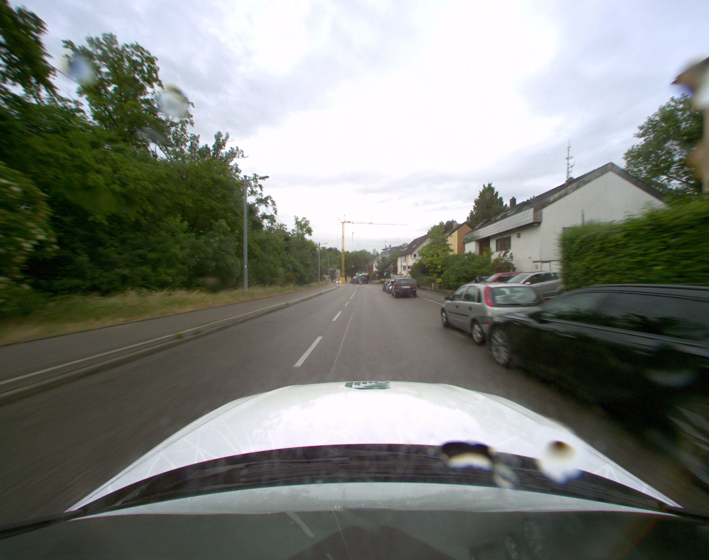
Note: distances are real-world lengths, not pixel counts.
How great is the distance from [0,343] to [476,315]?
34.7ft

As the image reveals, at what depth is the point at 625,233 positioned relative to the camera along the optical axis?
7.31 metres

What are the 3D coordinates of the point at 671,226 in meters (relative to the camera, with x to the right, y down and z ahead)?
(7.57, -1.27, 6.25)

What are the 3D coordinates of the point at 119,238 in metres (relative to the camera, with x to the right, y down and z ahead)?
(-11.81, -2.10, 14.22)

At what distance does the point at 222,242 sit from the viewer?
19652mm

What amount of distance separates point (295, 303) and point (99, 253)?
10.0 meters

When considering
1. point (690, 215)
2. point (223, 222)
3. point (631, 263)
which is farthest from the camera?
point (223, 222)

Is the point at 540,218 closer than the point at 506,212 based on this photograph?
Yes

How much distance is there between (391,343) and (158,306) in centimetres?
1014

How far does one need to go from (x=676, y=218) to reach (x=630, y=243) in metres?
1.10

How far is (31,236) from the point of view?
869cm

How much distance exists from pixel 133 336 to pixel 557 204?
80.8 feet

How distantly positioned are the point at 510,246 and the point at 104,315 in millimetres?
28083

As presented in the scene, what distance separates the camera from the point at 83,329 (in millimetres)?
7918

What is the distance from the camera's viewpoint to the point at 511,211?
23759 millimetres

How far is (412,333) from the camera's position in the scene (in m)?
7.56

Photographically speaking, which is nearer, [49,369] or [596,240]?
[49,369]

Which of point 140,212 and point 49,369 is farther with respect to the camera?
point 140,212

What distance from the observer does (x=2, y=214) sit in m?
6.98

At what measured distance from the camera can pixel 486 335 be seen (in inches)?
210

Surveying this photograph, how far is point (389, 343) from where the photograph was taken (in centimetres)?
662

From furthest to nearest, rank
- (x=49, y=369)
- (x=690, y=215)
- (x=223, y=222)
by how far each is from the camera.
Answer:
(x=223, y=222)
(x=690, y=215)
(x=49, y=369)

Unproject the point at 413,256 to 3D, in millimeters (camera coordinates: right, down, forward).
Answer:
(15001, -5902, 68942)
